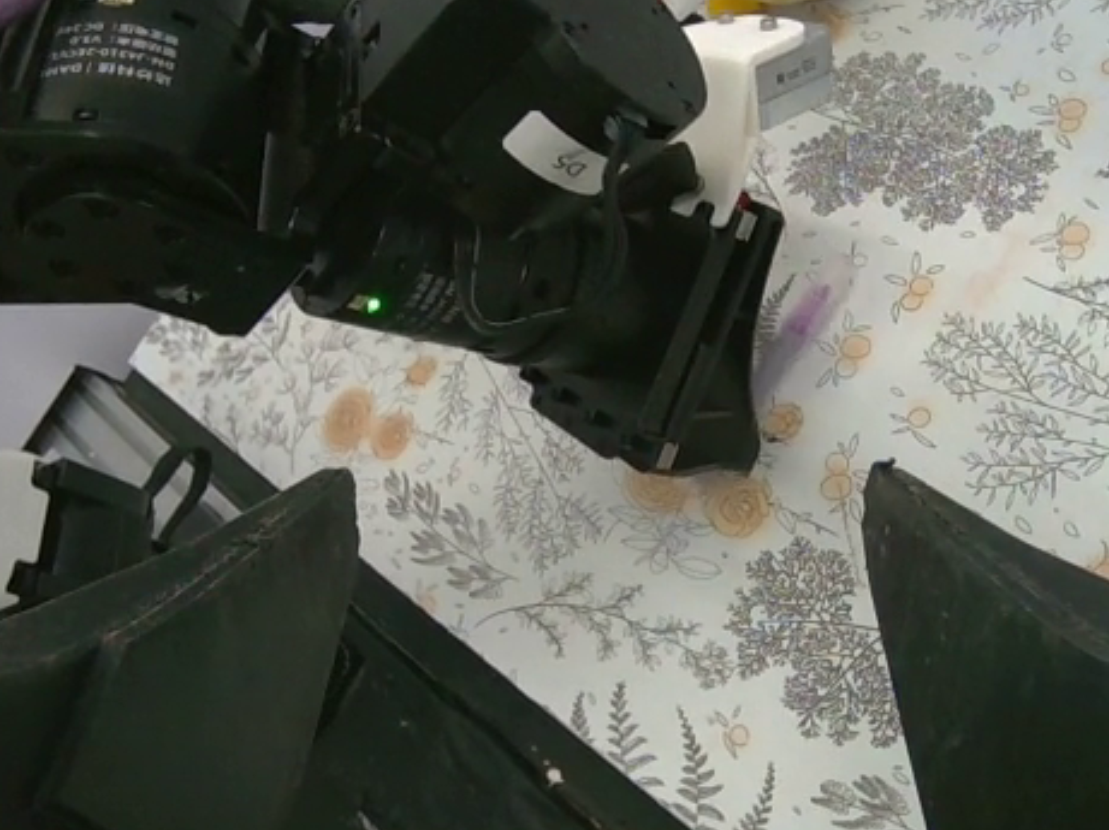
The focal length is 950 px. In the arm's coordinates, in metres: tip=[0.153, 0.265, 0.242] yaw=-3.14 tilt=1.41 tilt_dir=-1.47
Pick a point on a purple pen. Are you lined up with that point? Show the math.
Purple pen: pixel (828, 289)
Going straight down, the gripper lands at: (965, 709)
Gap right in the picture ~ -0.028 m
Gap up in the picture ~ 0.176 m
Picture right, in the arm's axes = (cos(yaw), sin(yaw)) = (cos(-3.14), sin(-3.14)) = (-1.000, -0.002)
Picture up, in the arm's axes = (-sin(yaw), cos(yaw)) = (0.002, -1.000)
Move = gap right * picture right + gap up * picture up = -0.028 * (-1.000, -0.002) + 0.176 * (0.002, -1.000) = (0.028, -0.176) m
Goal = tip + move = (0.153, 0.265) + (0.028, -0.176) = (0.181, 0.089) m
Distance to move = sqrt(0.028**2 + (-0.176)**2) = 0.178 m
Lined up (within 0.02 m)? 0.178 >= 0.02, so no
